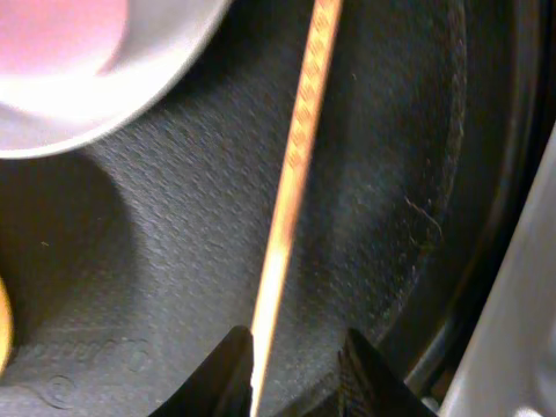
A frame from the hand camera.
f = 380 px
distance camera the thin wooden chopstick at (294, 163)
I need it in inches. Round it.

5 in.

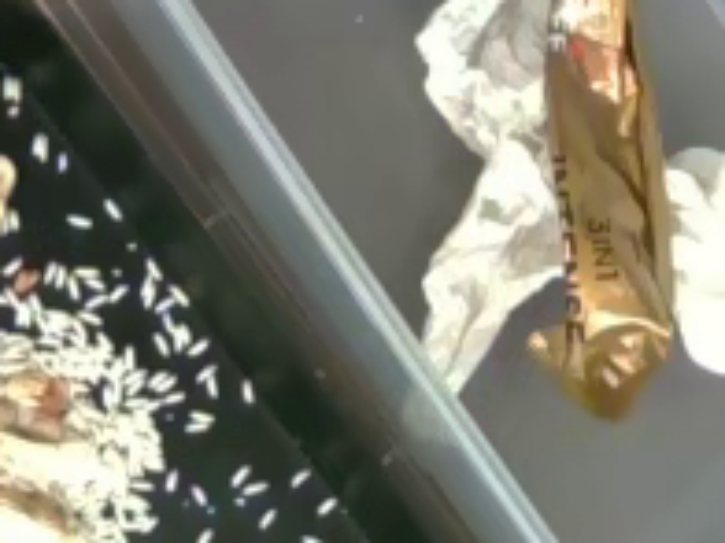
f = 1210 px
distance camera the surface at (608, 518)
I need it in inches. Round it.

15 in.

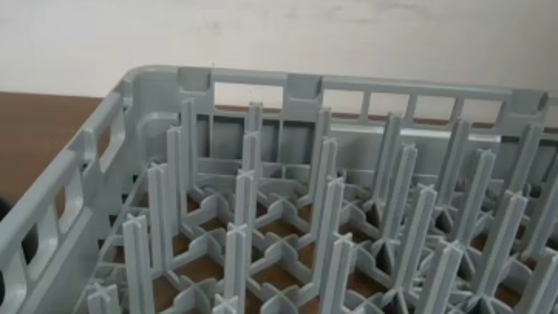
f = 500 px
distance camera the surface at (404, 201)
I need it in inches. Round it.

15 in.

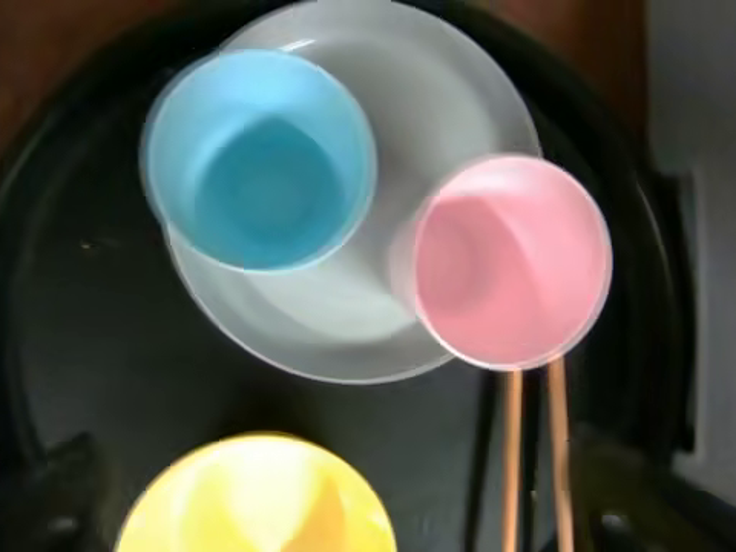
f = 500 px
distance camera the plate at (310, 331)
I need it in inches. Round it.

10 in.

